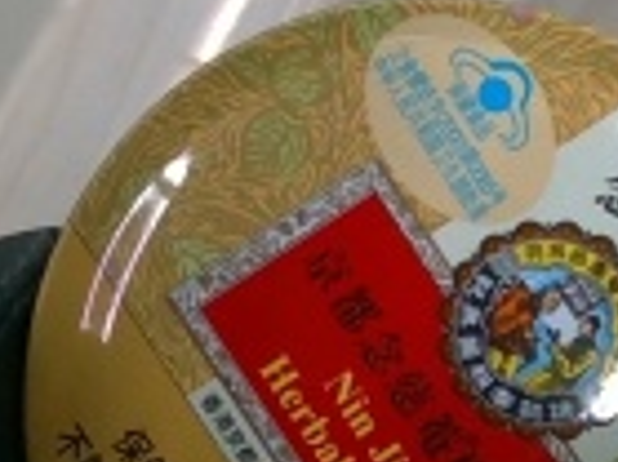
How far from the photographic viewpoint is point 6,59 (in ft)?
0.792

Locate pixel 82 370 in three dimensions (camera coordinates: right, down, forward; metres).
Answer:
(-0.019, 0.011, 0.079)

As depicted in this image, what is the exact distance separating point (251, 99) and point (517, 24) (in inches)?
0.90

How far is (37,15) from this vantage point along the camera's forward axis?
9.55 inches

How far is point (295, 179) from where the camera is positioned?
7.8 cm

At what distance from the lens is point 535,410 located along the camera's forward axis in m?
0.076

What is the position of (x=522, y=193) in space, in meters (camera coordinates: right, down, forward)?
(0.017, -0.003, 0.077)

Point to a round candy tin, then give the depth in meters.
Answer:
(433,397), 0.076 meters

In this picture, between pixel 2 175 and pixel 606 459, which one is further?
pixel 2 175

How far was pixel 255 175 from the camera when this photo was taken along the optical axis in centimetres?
7.8

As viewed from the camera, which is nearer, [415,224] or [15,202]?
[415,224]

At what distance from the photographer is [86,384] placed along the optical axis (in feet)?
0.260

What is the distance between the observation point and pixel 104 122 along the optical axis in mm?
237

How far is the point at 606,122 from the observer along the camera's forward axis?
0.078 m

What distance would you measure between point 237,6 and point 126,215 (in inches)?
6.67

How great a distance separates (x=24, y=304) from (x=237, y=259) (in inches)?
0.84

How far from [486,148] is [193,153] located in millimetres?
24
